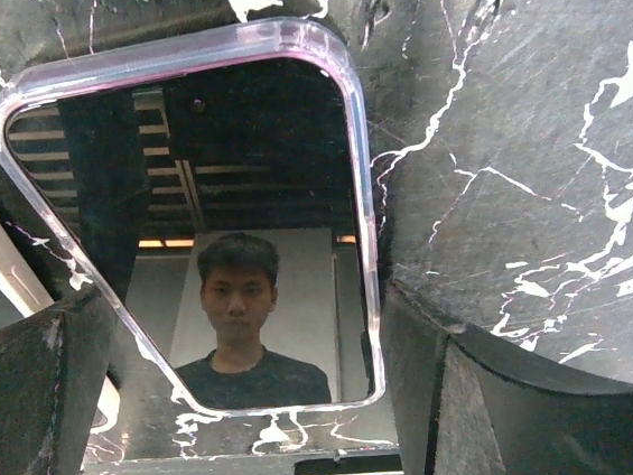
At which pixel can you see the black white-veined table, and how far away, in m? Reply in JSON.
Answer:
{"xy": [579, 126], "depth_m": 0.118}

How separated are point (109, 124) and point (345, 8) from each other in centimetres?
5.3

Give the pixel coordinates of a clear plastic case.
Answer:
(221, 182)

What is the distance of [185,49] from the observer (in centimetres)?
9.0

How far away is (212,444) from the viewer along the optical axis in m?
0.246

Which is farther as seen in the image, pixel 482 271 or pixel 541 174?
pixel 482 271

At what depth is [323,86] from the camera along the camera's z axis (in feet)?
0.313

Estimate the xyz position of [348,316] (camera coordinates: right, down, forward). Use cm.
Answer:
(0.9, 2.4, 14.9)

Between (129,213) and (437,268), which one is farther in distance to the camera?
(437,268)

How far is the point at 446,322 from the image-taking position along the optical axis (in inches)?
4.28

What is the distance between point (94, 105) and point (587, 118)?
0.357ft

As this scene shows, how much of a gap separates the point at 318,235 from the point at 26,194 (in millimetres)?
72

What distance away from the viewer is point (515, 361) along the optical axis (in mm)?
86

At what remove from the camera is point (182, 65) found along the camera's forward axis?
0.090 m

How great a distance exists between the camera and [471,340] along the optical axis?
9.7 cm

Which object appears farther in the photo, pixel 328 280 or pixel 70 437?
pixel 328 280

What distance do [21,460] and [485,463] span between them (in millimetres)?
82

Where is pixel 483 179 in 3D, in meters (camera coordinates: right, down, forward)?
(0.042, -0.015, 0.127)

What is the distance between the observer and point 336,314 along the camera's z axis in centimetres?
14.8
